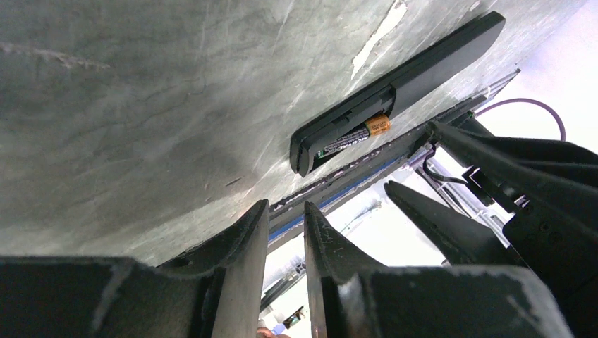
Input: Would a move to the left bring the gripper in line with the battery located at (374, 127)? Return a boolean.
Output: False
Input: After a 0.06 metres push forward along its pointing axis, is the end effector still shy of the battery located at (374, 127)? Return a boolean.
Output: False
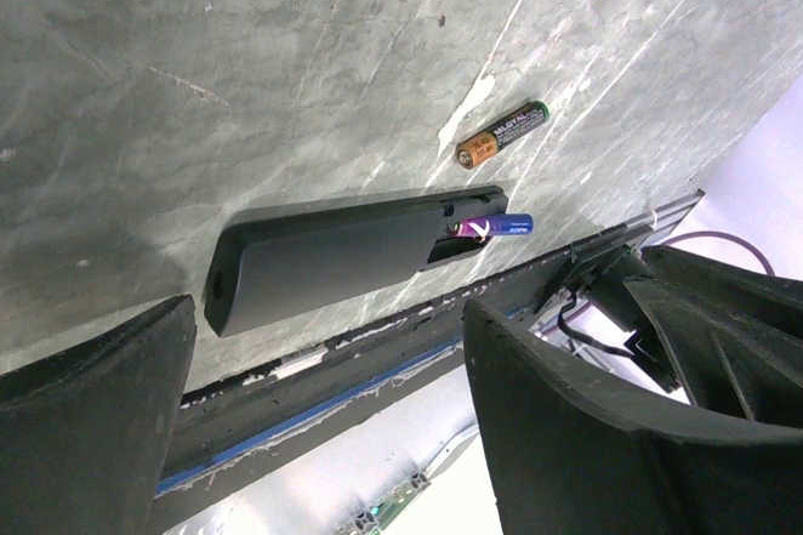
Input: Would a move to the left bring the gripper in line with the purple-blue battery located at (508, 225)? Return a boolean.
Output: False
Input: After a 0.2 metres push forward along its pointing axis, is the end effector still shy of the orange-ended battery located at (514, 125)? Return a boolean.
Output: False
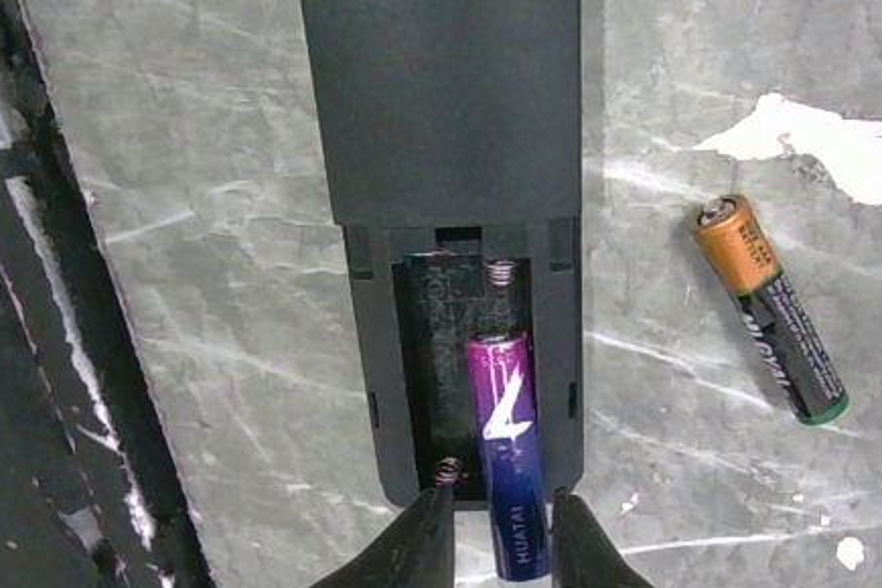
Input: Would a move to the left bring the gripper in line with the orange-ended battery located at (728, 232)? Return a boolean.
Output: False
